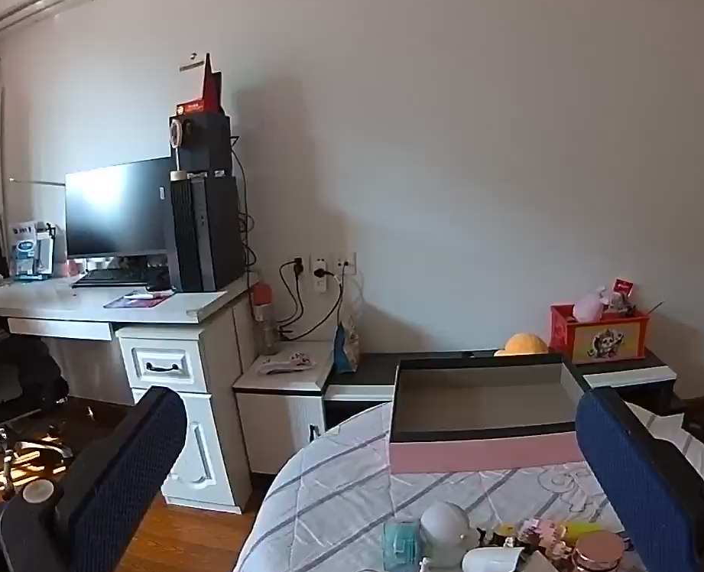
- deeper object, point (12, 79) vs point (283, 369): point (12, 79)
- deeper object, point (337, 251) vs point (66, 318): point (337, 251)
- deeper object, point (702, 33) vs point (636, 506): point (702, 33)
